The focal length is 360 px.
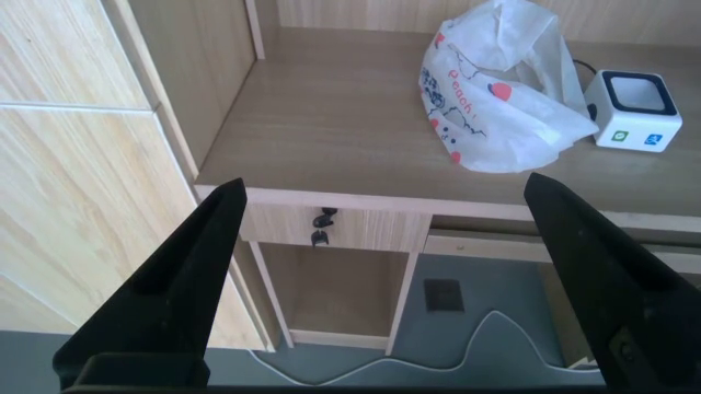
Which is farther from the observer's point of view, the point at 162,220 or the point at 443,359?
the point at 443,359

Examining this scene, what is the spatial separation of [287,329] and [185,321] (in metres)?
0.82

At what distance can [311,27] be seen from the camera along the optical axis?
70.0 centimetres

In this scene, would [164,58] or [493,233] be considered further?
[493,233]

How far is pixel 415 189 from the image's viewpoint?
0.45 metres

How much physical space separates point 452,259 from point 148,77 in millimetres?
983

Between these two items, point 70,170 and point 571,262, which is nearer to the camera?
point 571,262

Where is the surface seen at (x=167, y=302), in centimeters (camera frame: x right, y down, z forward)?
(-4.0, 2.1, 7.8)

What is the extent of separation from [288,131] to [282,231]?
5.62 inches

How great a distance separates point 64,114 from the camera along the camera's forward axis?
0.37 m

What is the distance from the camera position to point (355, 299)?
0.92 meters

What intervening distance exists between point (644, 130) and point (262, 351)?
0.91m

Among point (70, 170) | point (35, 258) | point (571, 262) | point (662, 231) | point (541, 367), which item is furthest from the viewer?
point (541, 367)

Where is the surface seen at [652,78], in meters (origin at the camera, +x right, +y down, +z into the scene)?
(0.429, -0.179, 0.508)

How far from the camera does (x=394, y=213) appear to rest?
47.3cm

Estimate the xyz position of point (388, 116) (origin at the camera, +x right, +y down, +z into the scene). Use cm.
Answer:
(5.7, -13.1, 53.7)

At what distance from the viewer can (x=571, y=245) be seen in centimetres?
10.3

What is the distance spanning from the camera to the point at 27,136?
0.40m

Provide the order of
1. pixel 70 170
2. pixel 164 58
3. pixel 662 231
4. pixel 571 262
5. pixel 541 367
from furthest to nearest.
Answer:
pixel 541 367 → pixel 662 231 → pixel 70 170 → pixel 164 58 → pixel 571 262

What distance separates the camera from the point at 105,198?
47.2 cm

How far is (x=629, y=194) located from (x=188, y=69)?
562mm

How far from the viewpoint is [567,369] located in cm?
95.0

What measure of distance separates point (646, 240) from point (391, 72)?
45.1 cm
